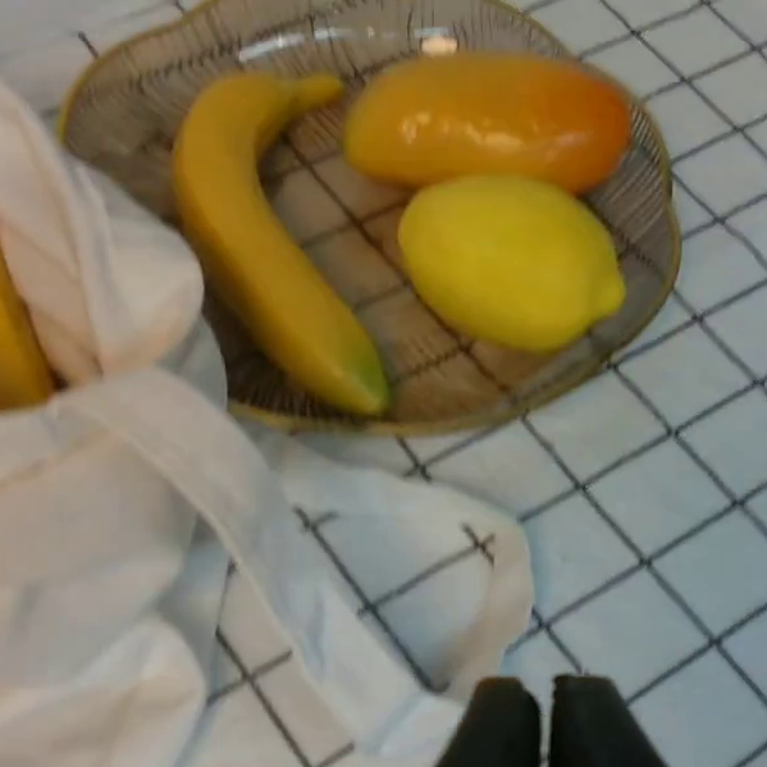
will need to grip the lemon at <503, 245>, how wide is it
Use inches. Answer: Approximately 3.0 in.
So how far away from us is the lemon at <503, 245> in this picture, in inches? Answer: About 16.7 in.
